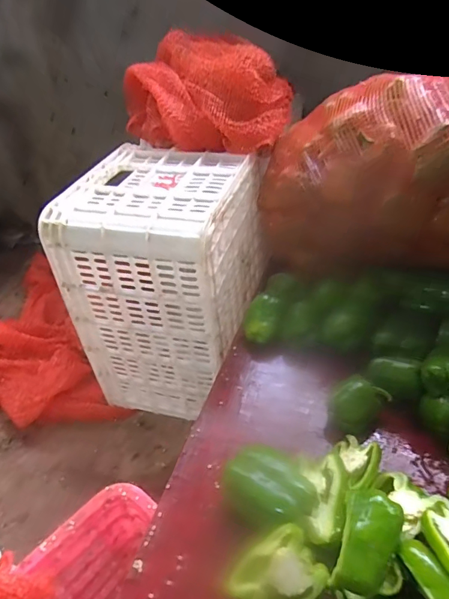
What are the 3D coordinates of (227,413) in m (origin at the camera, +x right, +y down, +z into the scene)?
(0.005, 0.171, 0.651)

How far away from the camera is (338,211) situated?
69.6cm

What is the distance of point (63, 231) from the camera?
0.706 metres

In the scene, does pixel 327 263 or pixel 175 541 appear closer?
pixel 175 541

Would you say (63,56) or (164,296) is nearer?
(164,296)

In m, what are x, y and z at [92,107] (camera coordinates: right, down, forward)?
(-0.412, -0.600, 1.353)

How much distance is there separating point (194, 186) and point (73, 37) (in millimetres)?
851

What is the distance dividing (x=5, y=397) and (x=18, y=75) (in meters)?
1.017

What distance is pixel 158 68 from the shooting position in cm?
87.3

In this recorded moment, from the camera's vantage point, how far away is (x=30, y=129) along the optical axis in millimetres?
1503

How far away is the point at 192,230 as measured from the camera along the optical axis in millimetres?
667

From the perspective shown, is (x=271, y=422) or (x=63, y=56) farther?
(x=63, y=56)

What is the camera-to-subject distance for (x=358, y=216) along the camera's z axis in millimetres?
671

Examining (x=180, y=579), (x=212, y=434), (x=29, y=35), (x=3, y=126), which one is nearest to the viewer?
(x=180, y=579)

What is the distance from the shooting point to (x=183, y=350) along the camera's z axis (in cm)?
80.8

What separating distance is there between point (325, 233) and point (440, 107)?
24.8 cm

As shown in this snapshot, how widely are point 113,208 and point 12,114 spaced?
1170 mm

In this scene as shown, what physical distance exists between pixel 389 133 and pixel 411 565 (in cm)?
51.7

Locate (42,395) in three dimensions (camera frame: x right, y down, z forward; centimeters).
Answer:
(-40.3, 21.4, 96.1)

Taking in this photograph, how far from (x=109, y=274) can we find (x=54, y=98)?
0.919m

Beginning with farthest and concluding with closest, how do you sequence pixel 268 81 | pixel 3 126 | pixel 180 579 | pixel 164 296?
pixel 3 126, pixel 268 81, pixel 164 296, pixel 180 579

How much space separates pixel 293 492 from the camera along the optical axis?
1.586ft

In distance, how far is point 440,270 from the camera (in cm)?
67.5
